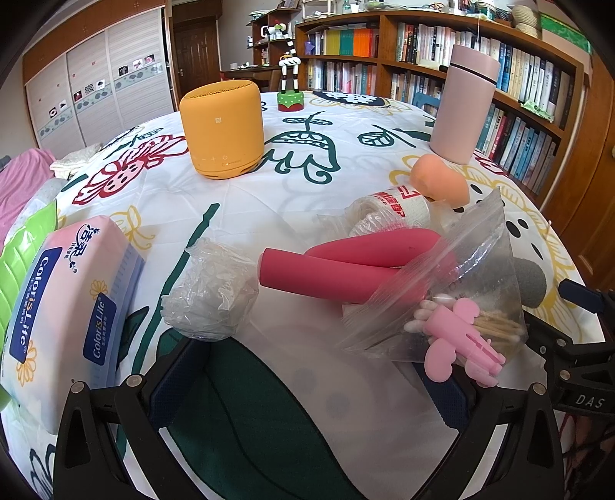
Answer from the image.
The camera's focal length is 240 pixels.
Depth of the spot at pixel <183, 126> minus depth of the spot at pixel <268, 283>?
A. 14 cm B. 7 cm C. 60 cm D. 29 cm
B.
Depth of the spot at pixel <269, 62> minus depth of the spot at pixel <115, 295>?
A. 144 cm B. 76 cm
A.
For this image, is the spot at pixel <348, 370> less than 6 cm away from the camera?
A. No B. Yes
A.
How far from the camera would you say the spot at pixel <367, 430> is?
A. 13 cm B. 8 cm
B.
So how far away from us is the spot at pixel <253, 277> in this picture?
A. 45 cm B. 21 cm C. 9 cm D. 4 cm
C.
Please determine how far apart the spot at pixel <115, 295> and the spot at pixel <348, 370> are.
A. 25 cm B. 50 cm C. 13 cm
C.
